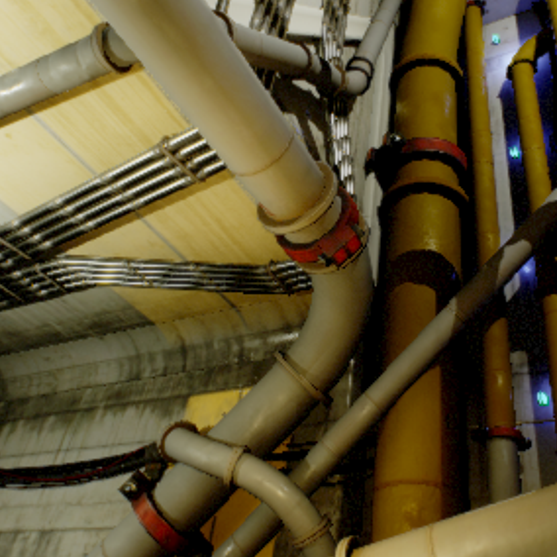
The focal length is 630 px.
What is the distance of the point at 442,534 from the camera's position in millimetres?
3430

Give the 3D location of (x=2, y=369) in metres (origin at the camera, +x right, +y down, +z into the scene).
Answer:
(-3.45, 1.13, 8.48)

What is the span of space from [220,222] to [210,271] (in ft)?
1.99

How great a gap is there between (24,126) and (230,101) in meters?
2.02

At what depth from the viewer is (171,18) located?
10.8 ft

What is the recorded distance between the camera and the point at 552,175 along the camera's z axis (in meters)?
6.44

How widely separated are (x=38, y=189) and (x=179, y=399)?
2.61 metres

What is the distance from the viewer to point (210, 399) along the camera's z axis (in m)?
6.58

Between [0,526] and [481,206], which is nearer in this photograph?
[481,206]

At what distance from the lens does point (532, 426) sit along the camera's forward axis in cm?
512

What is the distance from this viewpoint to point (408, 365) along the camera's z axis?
5.09 m

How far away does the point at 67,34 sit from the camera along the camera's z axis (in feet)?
13.5

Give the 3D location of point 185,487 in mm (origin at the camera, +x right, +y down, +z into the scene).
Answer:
(-702, 1633, 5174)

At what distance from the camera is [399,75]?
25.3 feet

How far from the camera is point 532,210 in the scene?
5842mm

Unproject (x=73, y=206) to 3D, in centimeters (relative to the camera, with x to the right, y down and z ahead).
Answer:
(-166, -61, 536)

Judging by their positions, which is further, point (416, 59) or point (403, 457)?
point (416, 59)

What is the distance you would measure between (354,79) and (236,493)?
4.02m

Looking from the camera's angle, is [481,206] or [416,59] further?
[416,59]

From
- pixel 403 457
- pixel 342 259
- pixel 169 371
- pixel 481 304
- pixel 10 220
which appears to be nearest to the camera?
pixel 342 259

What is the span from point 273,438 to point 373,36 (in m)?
4.62

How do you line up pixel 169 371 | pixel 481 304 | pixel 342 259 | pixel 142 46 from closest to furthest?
1. pixel 142 46
2. pixel 342 259
3. pixel 481 304
4. pixel 169 371

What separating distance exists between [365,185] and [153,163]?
9.00 ft
